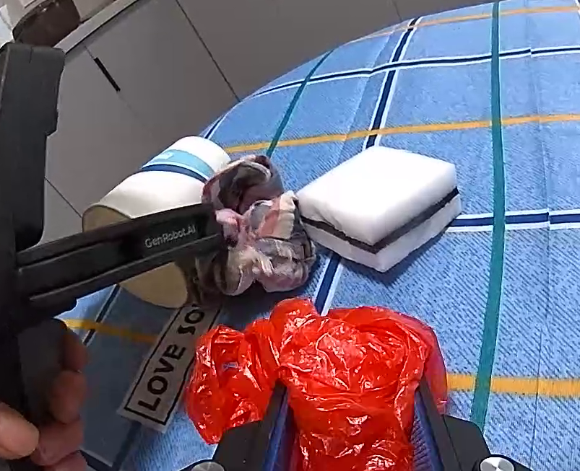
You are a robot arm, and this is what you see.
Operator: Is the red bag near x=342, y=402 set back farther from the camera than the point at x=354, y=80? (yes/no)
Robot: No.
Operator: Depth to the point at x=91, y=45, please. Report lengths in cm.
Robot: About 131.8 cm from the camera.
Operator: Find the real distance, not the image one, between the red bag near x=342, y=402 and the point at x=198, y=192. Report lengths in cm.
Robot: My estimate is 15.7 cm.
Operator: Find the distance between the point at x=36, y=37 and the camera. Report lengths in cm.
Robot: About 136.6 cm.
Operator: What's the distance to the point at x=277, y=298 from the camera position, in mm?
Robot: Roughly 218 mm from the viewpoint.
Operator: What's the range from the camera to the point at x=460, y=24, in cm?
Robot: Maybe 33.1 cm.
